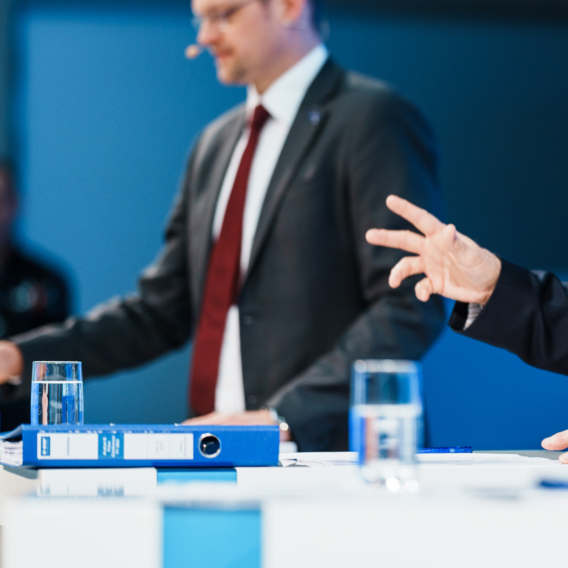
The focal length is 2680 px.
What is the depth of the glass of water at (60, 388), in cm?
432.4
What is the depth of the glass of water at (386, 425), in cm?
291.4
